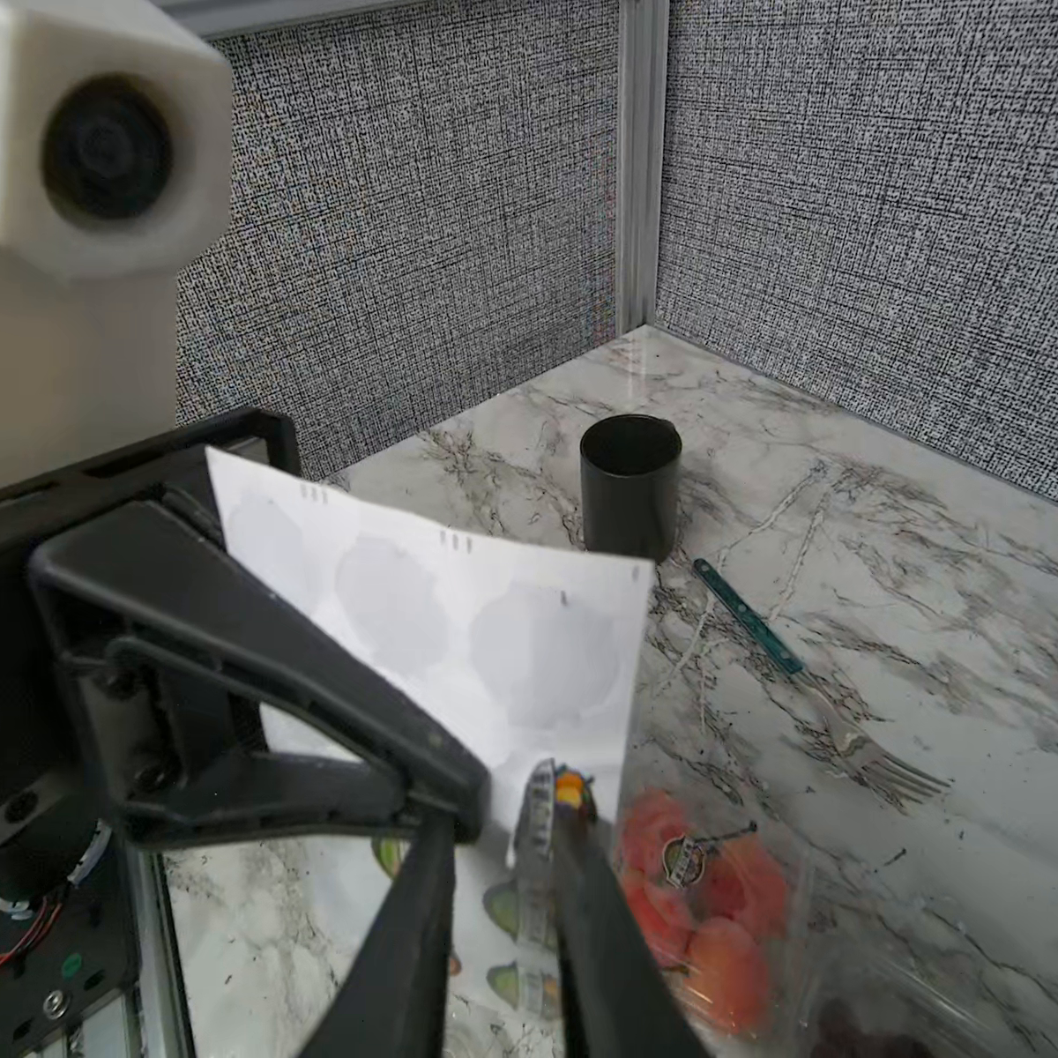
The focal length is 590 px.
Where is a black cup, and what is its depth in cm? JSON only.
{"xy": [630, 446], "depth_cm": 52.0}
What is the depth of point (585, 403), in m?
0.730
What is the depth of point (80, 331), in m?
0.099
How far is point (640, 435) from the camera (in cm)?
51.2
